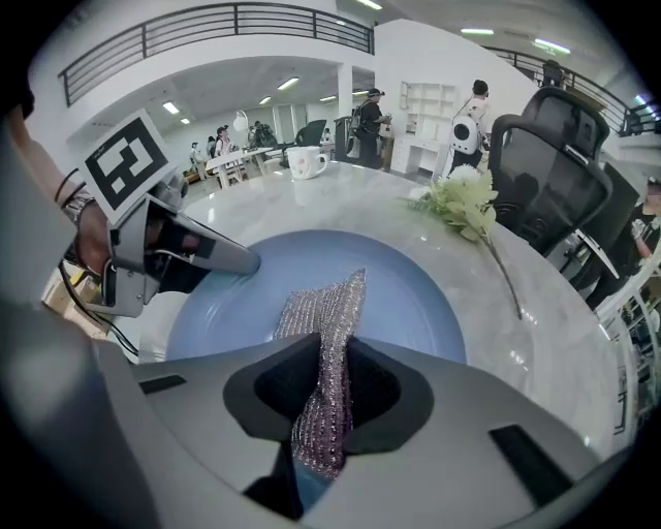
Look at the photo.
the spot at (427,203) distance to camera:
28.4 centimeters
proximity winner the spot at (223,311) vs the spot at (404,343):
The spot at (404,343)
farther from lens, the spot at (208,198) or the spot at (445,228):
The spot at (208,198)
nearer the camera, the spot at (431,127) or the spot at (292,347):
The spot at (292,347)
